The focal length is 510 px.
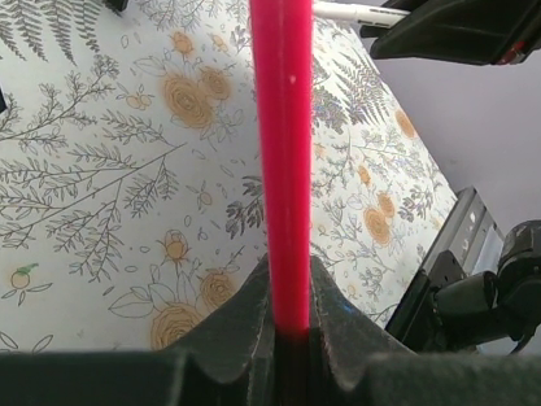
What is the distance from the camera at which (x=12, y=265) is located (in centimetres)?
23.5

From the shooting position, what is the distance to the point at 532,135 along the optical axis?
2.127 feet

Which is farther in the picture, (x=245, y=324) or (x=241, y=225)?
(x=241, y=225)

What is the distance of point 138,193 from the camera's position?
0.988 feet

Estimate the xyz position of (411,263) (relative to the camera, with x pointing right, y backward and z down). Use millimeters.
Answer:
(141, -501, 61)

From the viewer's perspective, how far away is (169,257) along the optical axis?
0.297 meters

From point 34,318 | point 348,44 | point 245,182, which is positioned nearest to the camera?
point 34,318

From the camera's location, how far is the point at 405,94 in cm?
71.0

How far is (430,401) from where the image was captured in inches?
1.30

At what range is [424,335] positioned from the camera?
1.468 feet

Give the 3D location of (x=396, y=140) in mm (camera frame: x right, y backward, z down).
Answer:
(152, -605, -75)

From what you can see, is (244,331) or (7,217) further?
(7,217)

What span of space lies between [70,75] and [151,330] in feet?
0.509

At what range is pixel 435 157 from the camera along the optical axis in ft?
2.374

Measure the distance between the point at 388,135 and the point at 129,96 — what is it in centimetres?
35.1

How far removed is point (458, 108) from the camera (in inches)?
26.85

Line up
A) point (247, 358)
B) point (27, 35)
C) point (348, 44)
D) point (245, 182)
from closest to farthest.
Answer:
point (247, 358), point (27, 35), point (245, 182), point (348, 44)

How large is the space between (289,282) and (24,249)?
0.196m

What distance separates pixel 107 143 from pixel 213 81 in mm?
126

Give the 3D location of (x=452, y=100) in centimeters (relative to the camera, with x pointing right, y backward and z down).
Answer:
(24.9, -68.2, -14.0)

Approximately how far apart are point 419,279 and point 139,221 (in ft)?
1.009

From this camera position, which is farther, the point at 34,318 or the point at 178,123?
the point at 178,123

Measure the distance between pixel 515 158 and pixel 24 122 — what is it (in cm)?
61.2
